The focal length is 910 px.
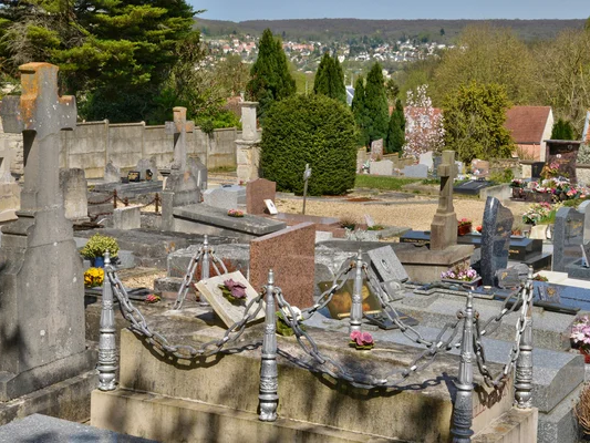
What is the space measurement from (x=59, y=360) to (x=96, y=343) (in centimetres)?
115

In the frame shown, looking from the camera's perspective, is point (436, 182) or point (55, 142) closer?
point (55, 142)

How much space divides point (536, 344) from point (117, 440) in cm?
676

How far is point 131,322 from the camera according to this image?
24.8ft

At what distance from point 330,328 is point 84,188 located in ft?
37.1

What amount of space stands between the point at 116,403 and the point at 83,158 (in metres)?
25.2

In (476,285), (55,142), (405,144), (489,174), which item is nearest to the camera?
(55,142)

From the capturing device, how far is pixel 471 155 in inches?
1565

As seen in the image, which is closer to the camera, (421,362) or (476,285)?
(421,362)

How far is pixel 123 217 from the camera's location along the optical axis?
18.3 metres

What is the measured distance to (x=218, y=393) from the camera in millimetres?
7156

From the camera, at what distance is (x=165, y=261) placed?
1566cm

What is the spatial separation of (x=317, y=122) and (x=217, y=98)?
1226 centimetres

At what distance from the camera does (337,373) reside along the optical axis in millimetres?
6676

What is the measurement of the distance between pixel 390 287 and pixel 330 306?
1961mm

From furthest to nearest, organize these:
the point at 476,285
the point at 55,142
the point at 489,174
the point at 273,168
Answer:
the point at 489,174, the point at 273,168, the point at 476,285, the point at 55,142

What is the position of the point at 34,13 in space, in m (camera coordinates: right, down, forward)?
(-10.07, -8.03, 35.12)

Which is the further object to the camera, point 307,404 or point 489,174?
point 489,174

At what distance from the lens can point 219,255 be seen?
13101 mm

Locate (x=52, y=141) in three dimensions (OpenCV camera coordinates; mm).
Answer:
(-2286, -757, 8553)

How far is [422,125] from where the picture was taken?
145 ft

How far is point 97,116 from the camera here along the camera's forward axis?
36870 millimetres

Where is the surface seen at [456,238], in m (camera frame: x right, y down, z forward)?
(2.73, 0.29, 15.35)
